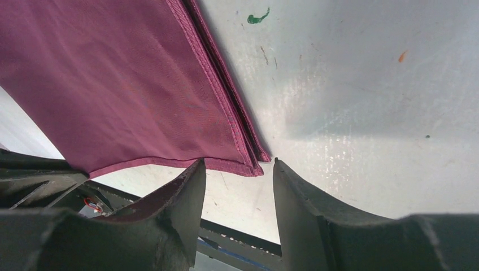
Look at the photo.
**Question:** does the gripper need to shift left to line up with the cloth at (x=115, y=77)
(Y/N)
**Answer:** Y

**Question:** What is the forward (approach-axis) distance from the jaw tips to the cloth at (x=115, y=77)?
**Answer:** 0.067 m

